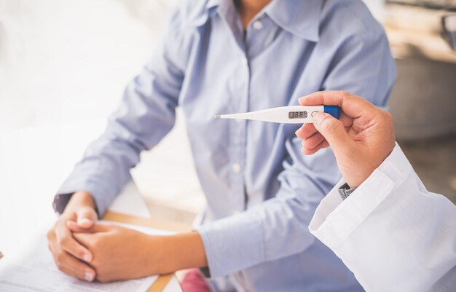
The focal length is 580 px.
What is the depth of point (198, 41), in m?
0.841
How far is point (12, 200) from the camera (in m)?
0.735
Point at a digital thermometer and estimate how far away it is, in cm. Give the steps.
Location: (285, 114)
Endpoints: (215, 117), (337, 111)
Apparent size = √((337 − 215)² + (117 − 111)²) = 122 px
True size ≈ 12.3 cm
Distance = focal length × true size ÷ apparent size = 580 × 12.3 ÷ 122 = 58.5 cm
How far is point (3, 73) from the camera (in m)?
0.730
